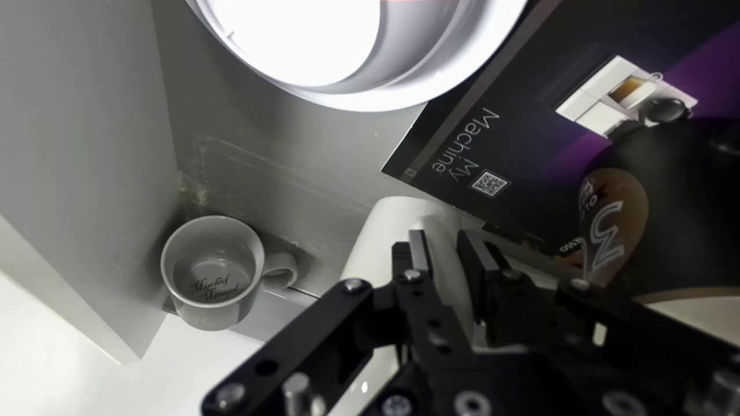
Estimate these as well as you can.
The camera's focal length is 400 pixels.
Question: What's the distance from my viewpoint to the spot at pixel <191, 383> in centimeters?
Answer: ~79.9 cm.

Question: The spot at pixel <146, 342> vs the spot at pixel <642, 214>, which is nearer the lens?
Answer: The spot at pixel <642, 214>.

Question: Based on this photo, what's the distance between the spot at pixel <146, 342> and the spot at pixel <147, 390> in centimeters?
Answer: ~41.6 cm.

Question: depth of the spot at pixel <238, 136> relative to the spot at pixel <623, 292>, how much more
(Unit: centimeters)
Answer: ~12.4 cm.

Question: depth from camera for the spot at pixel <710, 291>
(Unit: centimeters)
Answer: ~13.3 cm.

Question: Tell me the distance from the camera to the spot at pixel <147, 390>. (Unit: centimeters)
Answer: ~76.9 cm.

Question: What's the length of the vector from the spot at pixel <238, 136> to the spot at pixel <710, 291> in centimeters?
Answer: ~26.4 cm.

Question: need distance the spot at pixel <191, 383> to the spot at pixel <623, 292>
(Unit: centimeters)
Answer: ~84.9 cm.

